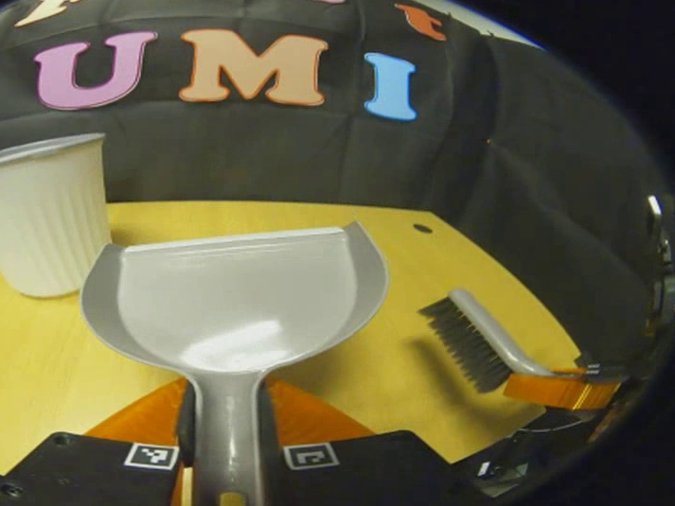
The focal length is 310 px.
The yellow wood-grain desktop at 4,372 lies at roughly 121 millimetres from the camera.
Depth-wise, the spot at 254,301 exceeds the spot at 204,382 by 64 millimetres.
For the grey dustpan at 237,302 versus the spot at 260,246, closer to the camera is the grey dustpan at 237,302.
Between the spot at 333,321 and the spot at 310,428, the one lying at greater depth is the spot at 333,321.
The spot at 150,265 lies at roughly 173 millimetres from the camera.
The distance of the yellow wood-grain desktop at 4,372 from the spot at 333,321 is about 297 millimetres.
